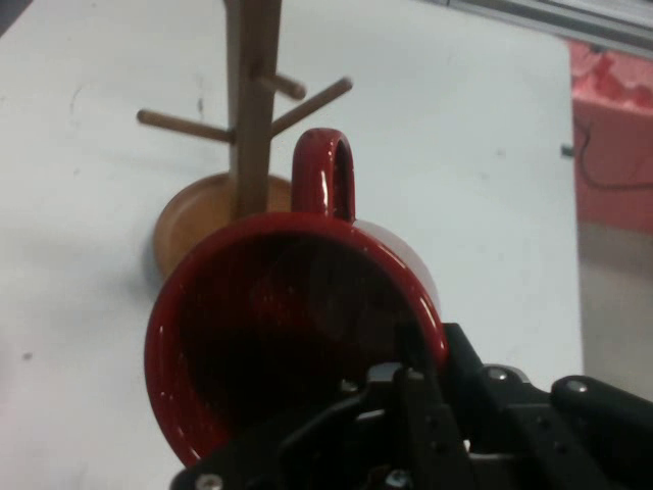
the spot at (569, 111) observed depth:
683 millimeters
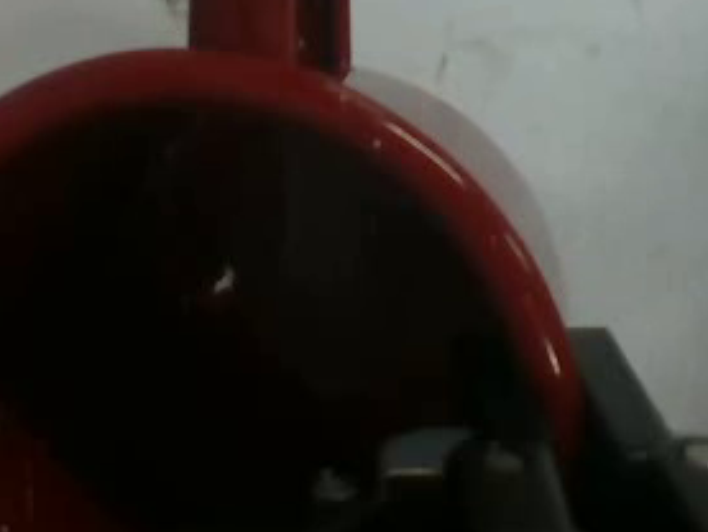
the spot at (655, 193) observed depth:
309 millimeters
